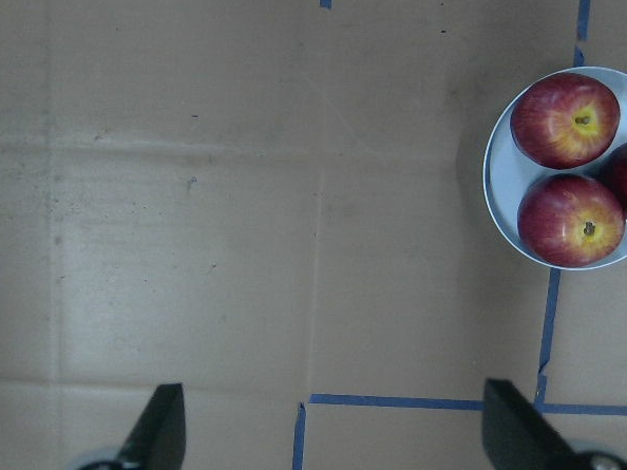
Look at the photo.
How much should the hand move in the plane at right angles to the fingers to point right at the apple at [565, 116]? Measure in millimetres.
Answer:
right by 200, up by 111
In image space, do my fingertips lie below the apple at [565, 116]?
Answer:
yes
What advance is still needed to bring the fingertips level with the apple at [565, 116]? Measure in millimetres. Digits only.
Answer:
240
